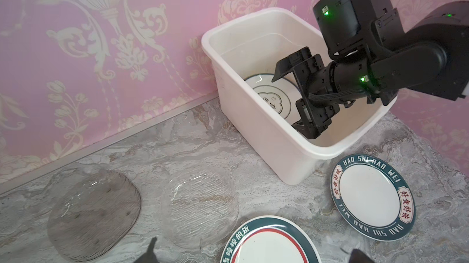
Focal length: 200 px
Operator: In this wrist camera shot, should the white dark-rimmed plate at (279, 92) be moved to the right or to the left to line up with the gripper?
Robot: Left.
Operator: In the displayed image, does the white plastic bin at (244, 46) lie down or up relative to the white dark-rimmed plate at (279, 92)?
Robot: Up.
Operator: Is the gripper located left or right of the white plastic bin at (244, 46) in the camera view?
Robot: Right.
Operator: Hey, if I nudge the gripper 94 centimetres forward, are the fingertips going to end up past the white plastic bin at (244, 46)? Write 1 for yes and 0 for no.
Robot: 1
